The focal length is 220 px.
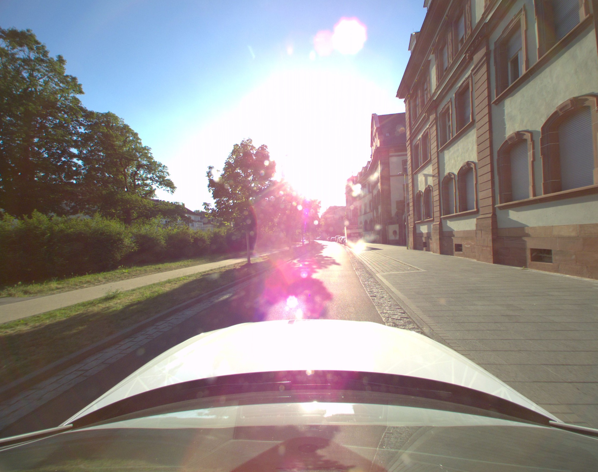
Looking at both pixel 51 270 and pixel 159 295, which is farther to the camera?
pixel 51 270

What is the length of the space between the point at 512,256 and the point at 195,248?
18.3 meters

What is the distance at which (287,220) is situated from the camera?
21.7 metres

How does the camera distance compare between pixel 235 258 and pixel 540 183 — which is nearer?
pixel 540 183

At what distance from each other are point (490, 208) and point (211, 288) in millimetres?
11725

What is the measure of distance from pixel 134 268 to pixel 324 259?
10.7m

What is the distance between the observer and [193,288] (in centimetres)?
698

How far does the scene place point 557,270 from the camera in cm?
690

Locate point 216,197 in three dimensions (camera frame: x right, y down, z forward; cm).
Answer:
(-453, -193, 1171)

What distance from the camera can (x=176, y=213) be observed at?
145 ft

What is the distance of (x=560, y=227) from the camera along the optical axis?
22.2ft

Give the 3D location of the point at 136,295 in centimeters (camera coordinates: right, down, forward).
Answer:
(-460, 167, 618)

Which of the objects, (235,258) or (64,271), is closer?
(64,271)

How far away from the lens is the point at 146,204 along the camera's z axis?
41.2 meters

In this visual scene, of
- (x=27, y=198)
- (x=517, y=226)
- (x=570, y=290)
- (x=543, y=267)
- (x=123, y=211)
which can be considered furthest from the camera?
(x=123, y=211)

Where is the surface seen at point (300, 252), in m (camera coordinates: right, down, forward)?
(-0.30, 1.85, 23.81)

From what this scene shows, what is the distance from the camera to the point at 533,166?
7642 mm

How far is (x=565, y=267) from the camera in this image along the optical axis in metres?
6.61

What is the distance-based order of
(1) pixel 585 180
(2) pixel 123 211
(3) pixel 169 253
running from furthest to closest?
1. (2) pixel 123 211
2. (3) pixel 169 253
3. (1) pixel 585 180

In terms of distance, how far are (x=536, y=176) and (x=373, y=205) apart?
39406mm

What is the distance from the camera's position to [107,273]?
9727 mm

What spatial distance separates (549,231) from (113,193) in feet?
167

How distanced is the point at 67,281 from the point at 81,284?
812 millimetres
